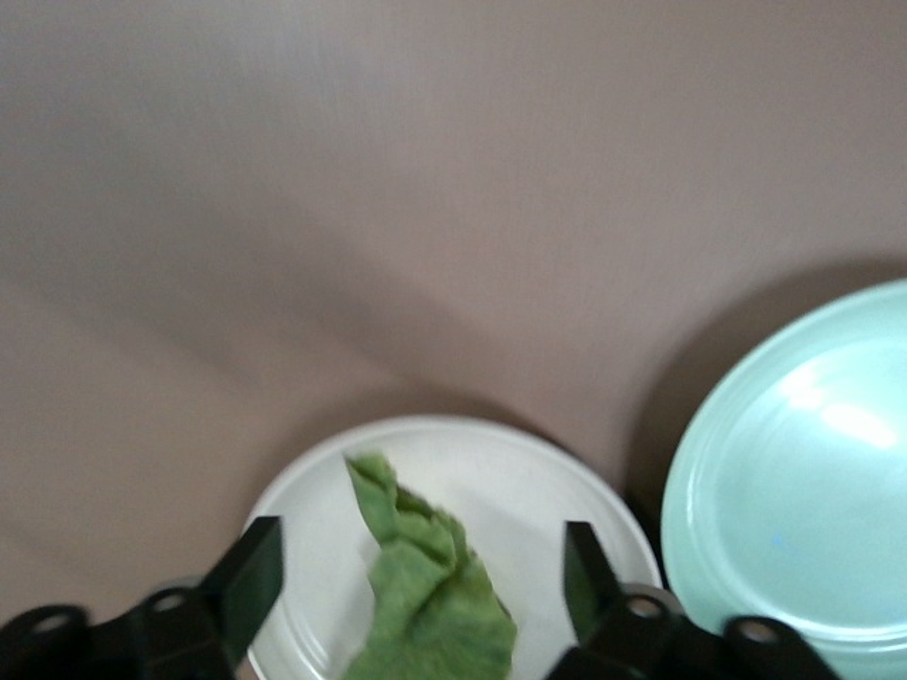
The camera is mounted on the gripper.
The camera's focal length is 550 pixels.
Tell me how far into the scene the wrinkled green lettuce sits, measured from the camera. I need it in millimetres. Answer: around 255 millimeters
remaining TCP advance to the plate @ x=499, y=478? I need it in millimetres. Answer: around 88 millimeters
Which way is the plate @ x=499, y=478 from the gripper, left or right? Answer: right
Along the tool's up/down axis, how far is the wrinkled green lettuce from the gripper's pointing line? I need it in millimetres. Answer: down by 76 millimeters
